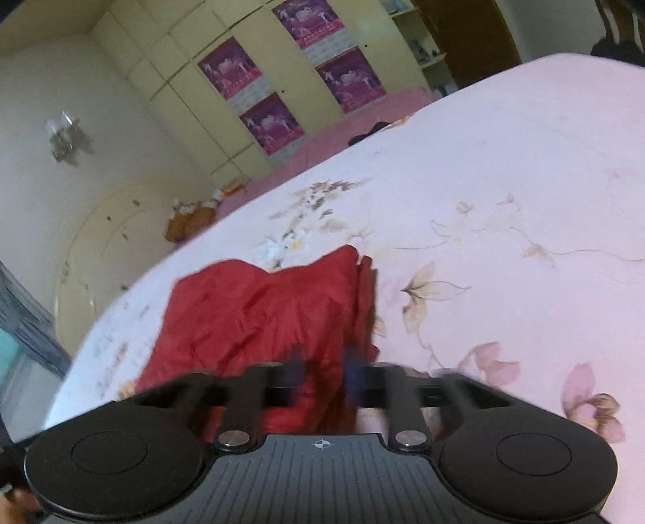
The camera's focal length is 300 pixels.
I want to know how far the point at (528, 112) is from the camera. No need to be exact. Around 12 inches.
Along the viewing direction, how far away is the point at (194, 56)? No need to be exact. Around 70 inches.
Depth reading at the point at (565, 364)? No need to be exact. Around 5 inches.
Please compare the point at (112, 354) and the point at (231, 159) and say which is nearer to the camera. The point at (112, 354).
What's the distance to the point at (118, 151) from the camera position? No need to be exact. Around 66 inches.
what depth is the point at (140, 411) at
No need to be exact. Around 2 inches.
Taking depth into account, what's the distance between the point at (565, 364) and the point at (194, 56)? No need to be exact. Around 108 inches.
